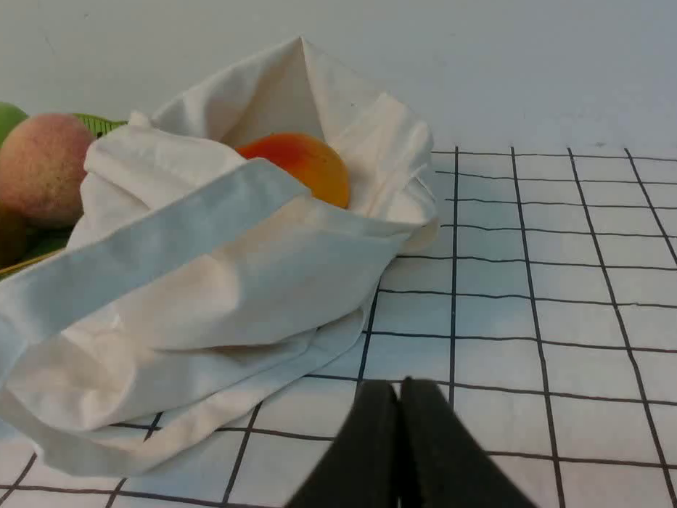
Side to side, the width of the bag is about 6.1 inches.
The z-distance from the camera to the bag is 11.8 inches.
